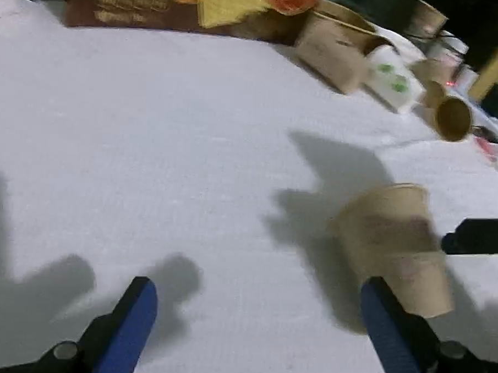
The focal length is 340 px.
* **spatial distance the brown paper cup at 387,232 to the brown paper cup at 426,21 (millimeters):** 644
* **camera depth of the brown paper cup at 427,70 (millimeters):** 524
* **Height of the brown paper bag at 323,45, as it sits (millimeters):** 67
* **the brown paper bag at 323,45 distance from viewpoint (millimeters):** 396
